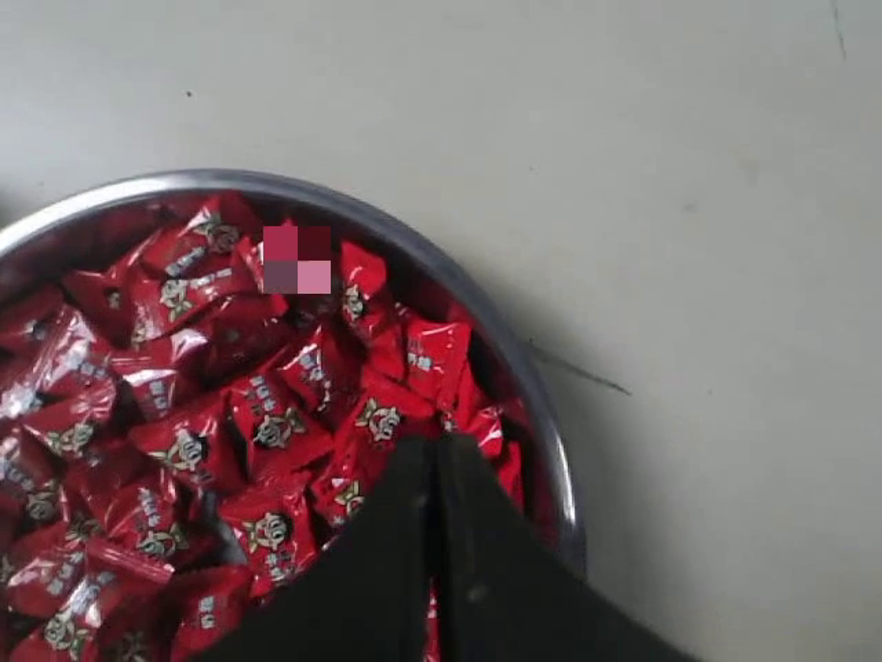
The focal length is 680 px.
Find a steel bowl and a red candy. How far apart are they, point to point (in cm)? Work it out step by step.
Steel bowl: pixel (72, 233), depth ≈ 22.5 cm
Red candy: pixel (190, 440), depth ≈ 21.9 cm
Gap across the image ≈ 7.8 cm
Depth gap = 22.5 − 21.9 = 0.6 cm
Straight-line distance = √(gap across the image² + depth gap²) = √(7.8² + 0.6²) = 7.8 cm
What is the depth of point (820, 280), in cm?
24.7
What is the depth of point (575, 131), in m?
0.259
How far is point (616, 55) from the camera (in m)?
0.265
